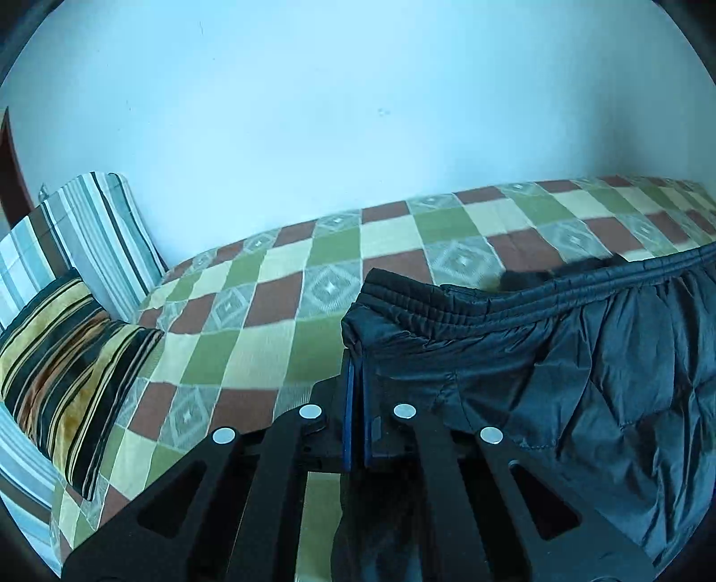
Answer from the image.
Who's farther from the camera here, point 359,178 or point 222,396?
point 359,178
is point 266,191 further away than 80 cm from cam
Reply YES or NO.
NO
Guess how far point 285,61 is from the lens.
30.1 cm
I'd like to know the distance between point 516,271 and point 222,396.
37.0 cm
which is deeper point 179,294 or point 157,448
point 179,294
